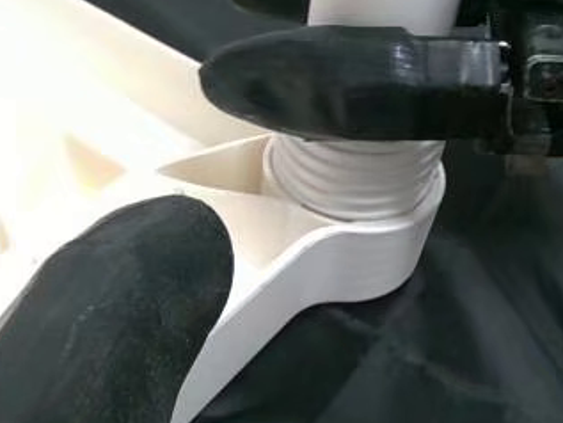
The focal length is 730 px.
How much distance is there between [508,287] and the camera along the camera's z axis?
22.6 cm

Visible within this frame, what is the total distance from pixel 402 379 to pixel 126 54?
130 mm

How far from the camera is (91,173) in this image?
0.717 feet

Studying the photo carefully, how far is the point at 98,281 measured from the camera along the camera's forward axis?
7.5 cm

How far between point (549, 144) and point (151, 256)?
11.1 cm

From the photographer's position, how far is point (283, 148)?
192 millimetres

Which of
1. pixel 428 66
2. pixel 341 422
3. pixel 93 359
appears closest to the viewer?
pixel 93 359

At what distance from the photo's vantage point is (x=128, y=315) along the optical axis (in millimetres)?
74

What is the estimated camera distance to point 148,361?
0.074 m

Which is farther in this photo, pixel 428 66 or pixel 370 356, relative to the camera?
pixel 370 356

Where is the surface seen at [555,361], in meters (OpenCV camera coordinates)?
(0.082, 0.045, 0.209)

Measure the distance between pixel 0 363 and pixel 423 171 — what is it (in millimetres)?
140

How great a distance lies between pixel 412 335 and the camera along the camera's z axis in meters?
0.212

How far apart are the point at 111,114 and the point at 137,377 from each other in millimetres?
170

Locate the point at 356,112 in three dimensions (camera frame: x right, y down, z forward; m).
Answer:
(0.016, -0.021, 0.149)

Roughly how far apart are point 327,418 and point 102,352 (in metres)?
0.133

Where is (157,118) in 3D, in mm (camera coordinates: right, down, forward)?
(-38, -29, 231)

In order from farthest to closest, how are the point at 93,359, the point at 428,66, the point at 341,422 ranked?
the point at 341,422, the point at 428,66, the point at 93,359

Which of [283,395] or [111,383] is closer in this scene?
[111,383]

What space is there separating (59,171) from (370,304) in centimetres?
10.0

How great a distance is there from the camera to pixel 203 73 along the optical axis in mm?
168

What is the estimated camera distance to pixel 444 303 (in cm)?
22.0
